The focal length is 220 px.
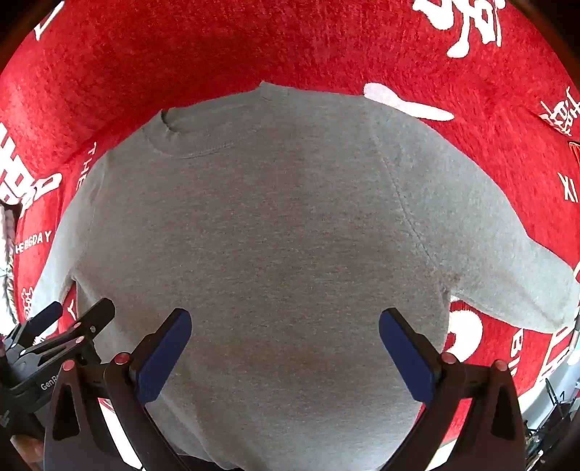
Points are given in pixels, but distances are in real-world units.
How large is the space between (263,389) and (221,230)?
0.136 metres

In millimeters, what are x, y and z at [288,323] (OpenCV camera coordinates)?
(2, 59, 160)

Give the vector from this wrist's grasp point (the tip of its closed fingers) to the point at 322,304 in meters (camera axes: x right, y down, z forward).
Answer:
(0.026, 0.008, 0.030)

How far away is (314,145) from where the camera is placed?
18.0 centimetres

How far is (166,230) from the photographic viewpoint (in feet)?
0.620

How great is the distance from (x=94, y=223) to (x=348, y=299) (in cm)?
30.5

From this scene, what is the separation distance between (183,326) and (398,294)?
14.7 cm

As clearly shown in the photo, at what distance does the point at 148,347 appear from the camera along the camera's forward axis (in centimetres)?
7.0

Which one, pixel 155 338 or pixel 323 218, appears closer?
pixel 155 338

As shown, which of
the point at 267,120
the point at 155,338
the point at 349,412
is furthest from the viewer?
the point at 267,120

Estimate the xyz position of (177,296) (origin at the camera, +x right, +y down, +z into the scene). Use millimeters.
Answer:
(-96, 46, 176)

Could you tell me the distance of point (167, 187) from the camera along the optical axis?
0.196 metres

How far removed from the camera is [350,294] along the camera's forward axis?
6.22 inches

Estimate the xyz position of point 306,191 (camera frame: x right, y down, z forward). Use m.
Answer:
(0.016, -0.042, 0.177)

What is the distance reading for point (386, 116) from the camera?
173 millimetres

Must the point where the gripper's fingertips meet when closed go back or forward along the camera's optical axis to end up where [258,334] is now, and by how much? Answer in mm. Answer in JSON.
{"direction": "forward", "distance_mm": 32}

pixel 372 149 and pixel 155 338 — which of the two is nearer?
pixel 155 338

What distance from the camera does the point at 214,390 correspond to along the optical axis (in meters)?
0.154

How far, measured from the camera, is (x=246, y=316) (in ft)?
0.541

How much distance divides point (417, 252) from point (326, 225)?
0.254 ft

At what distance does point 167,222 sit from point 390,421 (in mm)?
271

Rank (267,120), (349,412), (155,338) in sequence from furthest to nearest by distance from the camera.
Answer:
(267,120)
(349,412)
(155,338)

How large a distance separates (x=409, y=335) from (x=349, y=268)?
8.6cm

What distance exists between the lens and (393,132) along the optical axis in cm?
17.1

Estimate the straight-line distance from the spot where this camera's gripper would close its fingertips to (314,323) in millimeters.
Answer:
41

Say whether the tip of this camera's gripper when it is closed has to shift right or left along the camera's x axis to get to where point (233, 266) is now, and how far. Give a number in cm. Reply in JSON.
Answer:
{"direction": "left", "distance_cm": 4.3}

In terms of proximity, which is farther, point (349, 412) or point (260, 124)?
point (260, 124)
